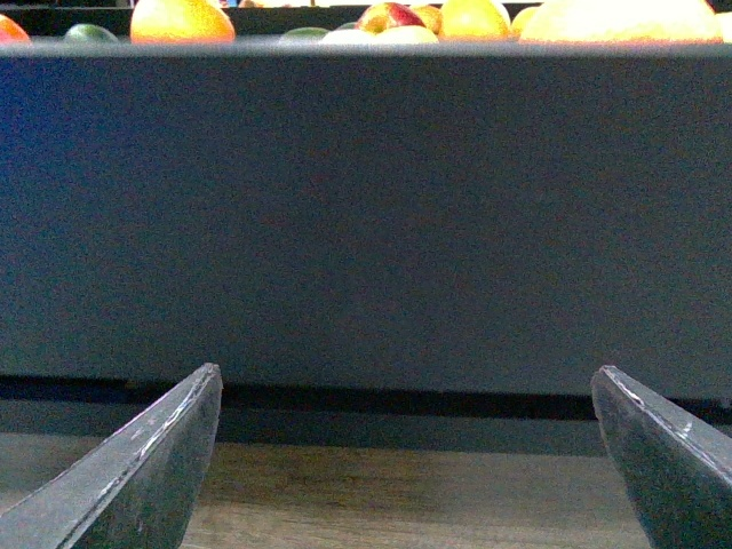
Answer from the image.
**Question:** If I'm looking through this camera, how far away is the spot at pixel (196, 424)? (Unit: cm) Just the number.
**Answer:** 8.6

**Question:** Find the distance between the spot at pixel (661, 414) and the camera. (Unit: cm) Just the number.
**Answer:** 8.0

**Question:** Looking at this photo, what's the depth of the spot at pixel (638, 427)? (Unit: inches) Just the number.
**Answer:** 3.3

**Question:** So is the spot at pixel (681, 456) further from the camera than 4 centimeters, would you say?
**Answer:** yes

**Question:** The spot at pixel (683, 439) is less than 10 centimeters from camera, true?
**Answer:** yes

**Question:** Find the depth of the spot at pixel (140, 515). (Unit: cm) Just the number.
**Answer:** 7.0

